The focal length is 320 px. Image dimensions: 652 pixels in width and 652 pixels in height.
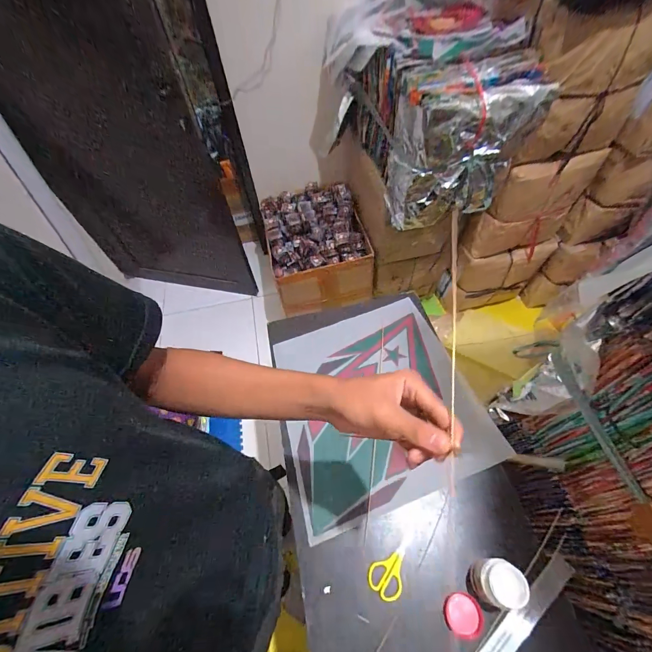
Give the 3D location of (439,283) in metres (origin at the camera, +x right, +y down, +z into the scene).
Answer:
(0.588, -0.221, 1.651)

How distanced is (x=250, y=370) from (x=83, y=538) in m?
0.218

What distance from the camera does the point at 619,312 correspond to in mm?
403

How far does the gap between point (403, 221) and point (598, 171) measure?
0.752m

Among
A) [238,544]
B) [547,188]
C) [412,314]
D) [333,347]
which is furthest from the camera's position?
[547,188]

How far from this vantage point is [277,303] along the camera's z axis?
6.237 ft

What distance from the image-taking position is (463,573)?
0.510m

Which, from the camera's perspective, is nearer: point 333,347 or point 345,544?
point 345,544

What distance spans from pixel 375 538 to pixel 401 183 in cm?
94.1

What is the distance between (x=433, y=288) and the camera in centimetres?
169.2

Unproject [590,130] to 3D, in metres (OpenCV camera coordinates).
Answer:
(0.829, -0.612, 1.002)

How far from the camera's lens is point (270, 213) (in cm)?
157.0

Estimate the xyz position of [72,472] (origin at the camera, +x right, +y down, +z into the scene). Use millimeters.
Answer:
(-142, 82, 180)

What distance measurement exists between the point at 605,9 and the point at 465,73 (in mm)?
328

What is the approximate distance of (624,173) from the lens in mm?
1155

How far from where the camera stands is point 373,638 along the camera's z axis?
47.8 centimetres

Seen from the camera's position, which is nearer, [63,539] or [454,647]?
[63,539]

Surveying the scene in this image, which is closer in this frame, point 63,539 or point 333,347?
point 63,539

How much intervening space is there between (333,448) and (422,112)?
2.922ft

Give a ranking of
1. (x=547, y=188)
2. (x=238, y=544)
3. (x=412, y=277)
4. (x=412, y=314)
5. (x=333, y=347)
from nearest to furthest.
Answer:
(x=238, y=544), (x=412, y=314), (x=333, y=347), (x=547, y=188), (x=412, y=277)

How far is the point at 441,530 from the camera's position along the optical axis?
1.804 feet

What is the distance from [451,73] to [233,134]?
1.175 metres

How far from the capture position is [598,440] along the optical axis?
50.9 cm
